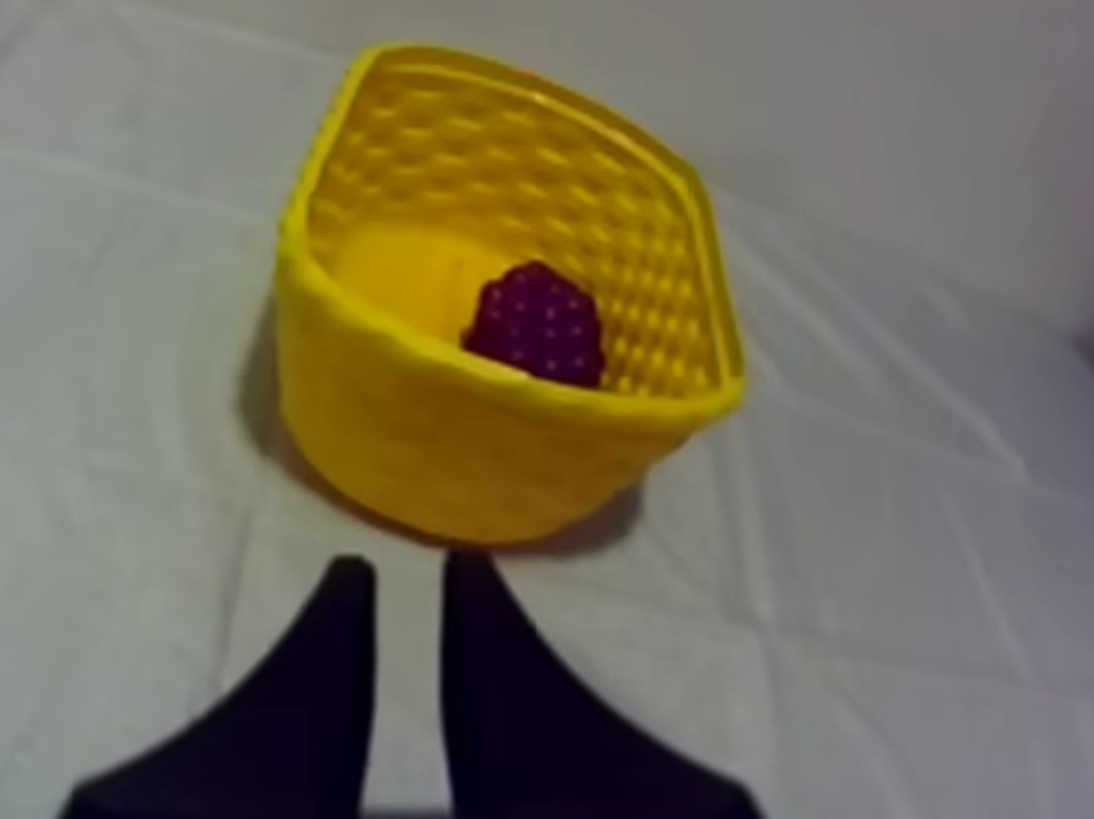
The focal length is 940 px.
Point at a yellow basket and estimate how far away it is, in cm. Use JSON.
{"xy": [474, 167], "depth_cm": 47.2}
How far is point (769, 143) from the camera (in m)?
0.637
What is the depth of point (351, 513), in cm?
36.4
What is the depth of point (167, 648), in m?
0.300
